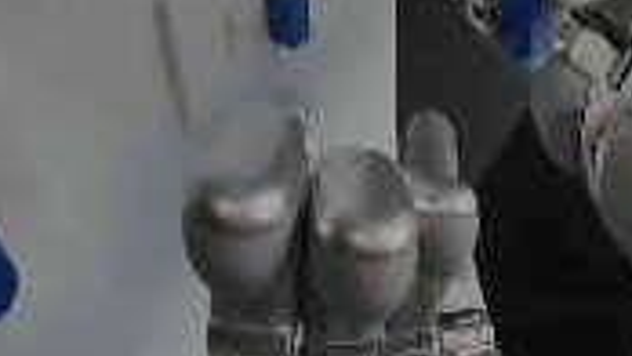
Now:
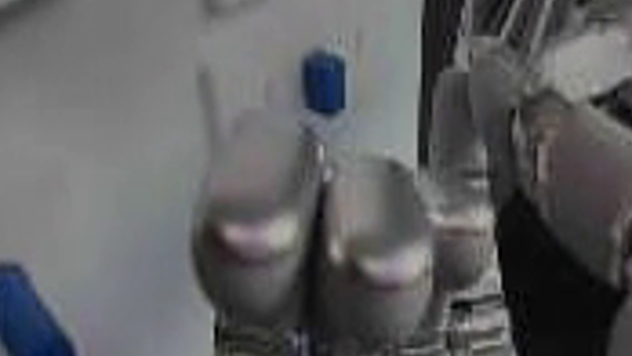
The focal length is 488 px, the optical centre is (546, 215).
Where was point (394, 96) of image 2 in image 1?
[365, 30]
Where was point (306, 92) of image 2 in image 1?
[268, 21]
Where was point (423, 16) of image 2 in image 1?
out of view
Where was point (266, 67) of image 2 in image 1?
out of view
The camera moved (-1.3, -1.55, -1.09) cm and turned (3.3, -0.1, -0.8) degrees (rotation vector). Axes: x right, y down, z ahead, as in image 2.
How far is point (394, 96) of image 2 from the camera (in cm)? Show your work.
Same point in image 1: (365, 30)
Lens distortion: too large to triangulate
Depth by eye: about 31.1 cm
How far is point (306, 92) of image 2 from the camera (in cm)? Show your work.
Same point in image 1: (268, 21)
Lens distortion: too large to triangulate
Depth by eye: about 21.5 cm
